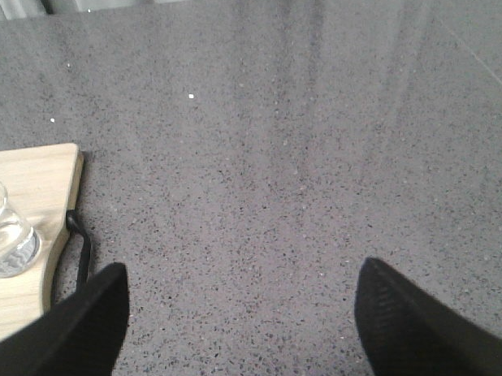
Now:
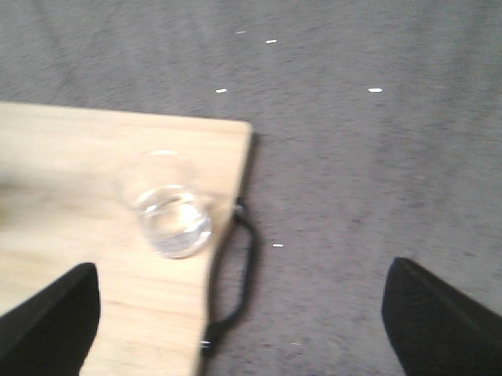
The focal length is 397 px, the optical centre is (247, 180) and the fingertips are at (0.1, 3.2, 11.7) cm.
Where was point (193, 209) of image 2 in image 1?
[20, 229]
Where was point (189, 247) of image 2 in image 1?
[21, 263]
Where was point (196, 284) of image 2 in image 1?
[32, 293]
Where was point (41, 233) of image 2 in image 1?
out of view
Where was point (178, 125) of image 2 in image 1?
[6, 158]
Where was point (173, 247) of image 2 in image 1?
[3, 267]
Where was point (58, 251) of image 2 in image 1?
out of view
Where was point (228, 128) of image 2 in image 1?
[56, 152]
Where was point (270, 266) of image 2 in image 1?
[107, 261]
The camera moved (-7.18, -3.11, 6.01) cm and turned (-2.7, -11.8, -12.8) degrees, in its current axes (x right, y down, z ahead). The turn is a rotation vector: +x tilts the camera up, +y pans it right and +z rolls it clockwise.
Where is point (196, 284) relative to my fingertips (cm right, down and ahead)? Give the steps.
Match in image 1: (32, 293)
Lens distortion: small
With the camera's turn undone = (32, 293) rotated by (2.7, 11.8, 12.8) degrees = (114, 227)
Shift in x = 114 - 196 = -82 px
Pixels from centre = 114 - 247 = -133 px
Depth = (focal length * move right - pixels from centre * move ahead) / shift = (397 * (-7.18) - (-133) * 6.01) / (-82) = (-2850.46 - (-799.33)) / (-82) = -2051.13 / (-82) = 25.0 cm
Right of the camera = (x - centre x) * depth / focal length = (196 - 247) * 25.0 / 397 = -3.2 cm
Down from the camera = (y - centre y) * depth / focal length = (284 - 180) * 25.0 / 397 = 6.5 cm
From the fingertips = (right, down, depth) - fingertips = (-3.2, 6.5, 25.0) - (0.1, 3.2, 11.7) = (-3.3, 3.3, 13.3) cm
Between the fingers? no
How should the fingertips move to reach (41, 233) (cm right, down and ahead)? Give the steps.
Match in image 1: out of view, so can't triangulate
Depth by eye ≈ 29.0 cm
Right of the camera ≈ -14.9 cm
Down from the camera ≈ 3.8 cm
From the fingertips = (right, down, depth) - fingertips = (-14.9, 3.8, 29.0) - (0.1, 3.2, 11.7) = (-15.0, 0.6, 17.3) cm
Between the fingers? no
